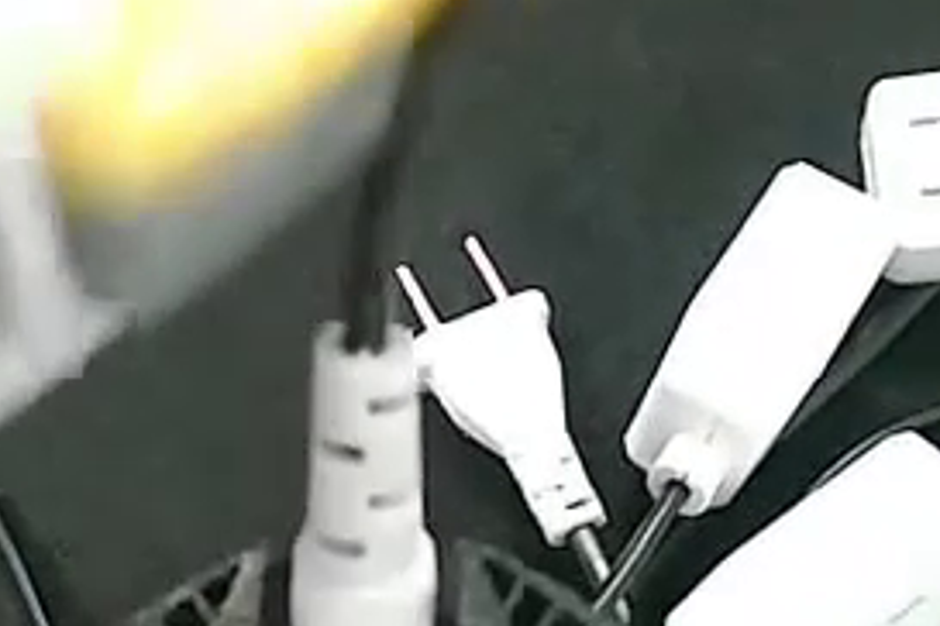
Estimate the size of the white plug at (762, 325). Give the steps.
True size: about 5.5 cm
Opposite edges: (654, 488), (853, 190)
Size in pixels = sqrt((853 - 654)^2 + (488 - 190)^2) = 358 px
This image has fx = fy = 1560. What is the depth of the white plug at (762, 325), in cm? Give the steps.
Depth = focal length * true size / size in pixels = 1560 * 5.5 / 358 = 24.0 cm
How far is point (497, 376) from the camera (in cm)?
24.2
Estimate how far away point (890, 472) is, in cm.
22.5
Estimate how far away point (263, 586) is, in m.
0.122
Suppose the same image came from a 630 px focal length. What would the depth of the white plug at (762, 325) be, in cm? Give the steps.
Depth = focal length * true size / size in pixels = 630 * 5.5 / 358 = 9.7 cm
